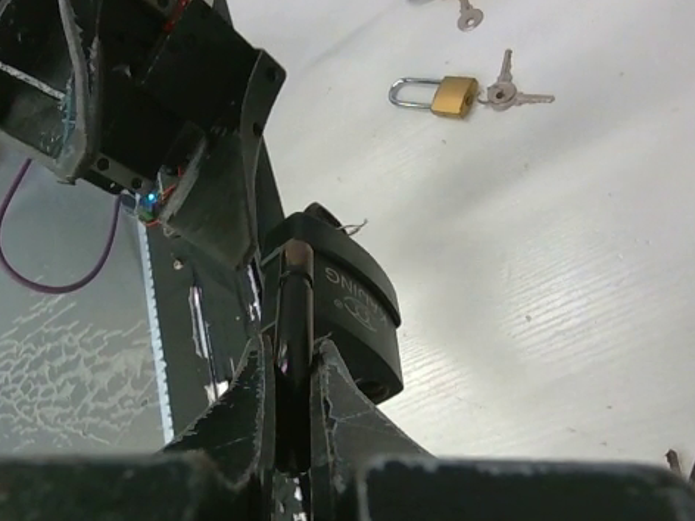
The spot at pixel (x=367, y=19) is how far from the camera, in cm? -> 51.9 cm
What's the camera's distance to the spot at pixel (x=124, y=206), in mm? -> 614 mm
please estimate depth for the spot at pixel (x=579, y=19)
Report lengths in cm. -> 41.8 cm
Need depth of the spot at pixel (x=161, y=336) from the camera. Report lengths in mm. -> 529 mm
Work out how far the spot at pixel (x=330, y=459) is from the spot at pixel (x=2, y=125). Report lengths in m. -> 0.197 m
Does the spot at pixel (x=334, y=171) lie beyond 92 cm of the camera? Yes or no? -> no
